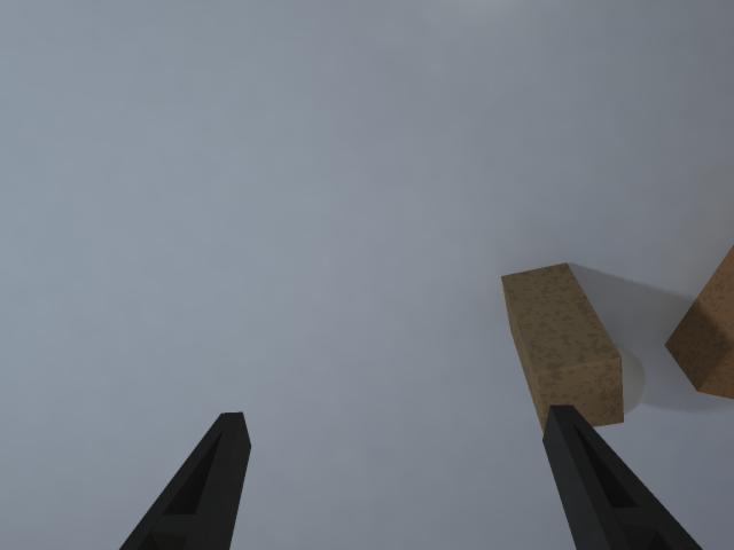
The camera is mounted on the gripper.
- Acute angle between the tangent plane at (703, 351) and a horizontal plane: 90 deg
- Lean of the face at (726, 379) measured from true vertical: 90 deg
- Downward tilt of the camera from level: 58 deg
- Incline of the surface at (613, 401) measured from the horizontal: 0 deg
